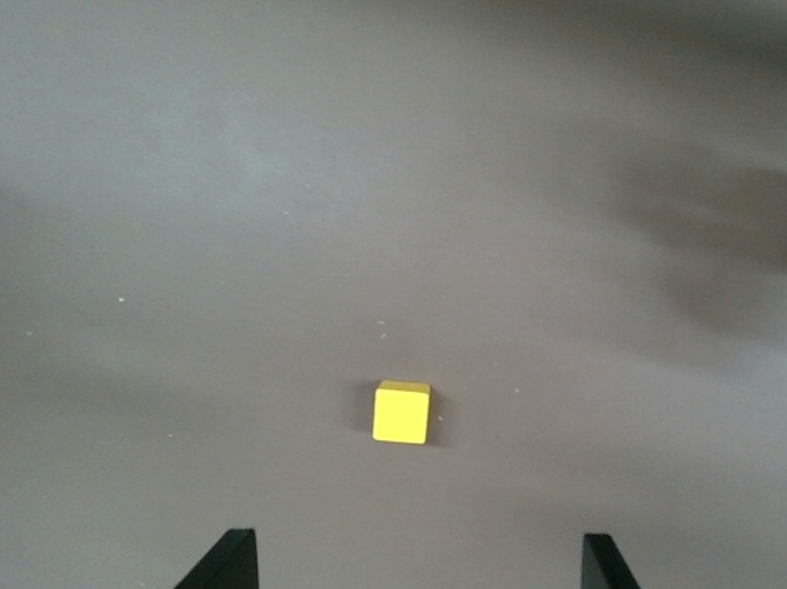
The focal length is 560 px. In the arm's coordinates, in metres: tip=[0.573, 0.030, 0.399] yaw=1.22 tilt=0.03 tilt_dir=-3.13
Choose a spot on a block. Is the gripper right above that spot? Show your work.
Block: at (402, 401)
Going straight down, the gripper lands at: (451, 370)
Offset right in the image ≈ -0.045 m
Offset up in the image ≈ -0.022 m
Image right, in the arm's axes = (cos(yaw), sin(yaw)) = (cos(1.22), sin(1.22)) = (0.344, 0.939)
Image up, in the arm's axes = (-sin(yaw), cos(yaw)) = (-0.939, 0.344)
Move = offset right × image right + offset up × image up = -0.045 × (0.344, 0.939) + (-0.022) × (-0.939, 0.344) = (0.005, -0.050) m
Target = tip + move = (0.573, 0.030) + (0.005, -0.050) = (0.578, -0.020) m
Distance to move = √(0.005² + (-0.050)²) = 0.050 m
Lined up (within 0.02 m)? 0.050 ≥ 0.02, so no
